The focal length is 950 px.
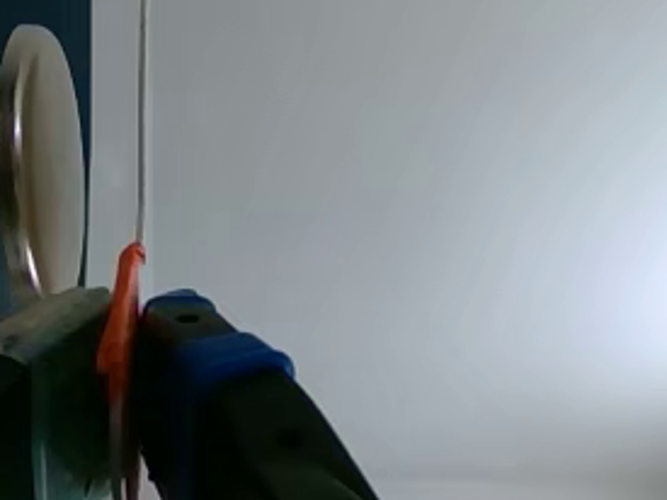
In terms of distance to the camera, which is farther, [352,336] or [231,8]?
[352,336]

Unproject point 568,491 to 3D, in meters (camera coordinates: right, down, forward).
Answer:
(0.650, 0.676, 2.700)

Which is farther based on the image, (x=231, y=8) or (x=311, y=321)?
(x=311, y=321)

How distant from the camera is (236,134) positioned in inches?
56.58

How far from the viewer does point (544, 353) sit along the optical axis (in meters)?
2.04

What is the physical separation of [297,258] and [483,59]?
0.55 meters

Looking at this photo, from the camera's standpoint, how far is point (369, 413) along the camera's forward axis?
2.29m

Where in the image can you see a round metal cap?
(42, 158)

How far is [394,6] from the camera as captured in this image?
1.25m

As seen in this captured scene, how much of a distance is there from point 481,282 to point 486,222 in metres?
0.19

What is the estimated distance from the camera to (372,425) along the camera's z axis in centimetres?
235.2

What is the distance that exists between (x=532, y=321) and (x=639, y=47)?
0.73 meters

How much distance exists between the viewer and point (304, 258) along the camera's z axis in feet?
5.65

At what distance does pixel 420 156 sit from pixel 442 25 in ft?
0.86

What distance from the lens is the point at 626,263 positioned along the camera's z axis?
69.03 inches

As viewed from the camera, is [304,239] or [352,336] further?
[352,336]

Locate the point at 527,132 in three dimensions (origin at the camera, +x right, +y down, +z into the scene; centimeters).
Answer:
(28.2, -17.2, 145.4)

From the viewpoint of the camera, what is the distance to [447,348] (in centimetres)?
201.6
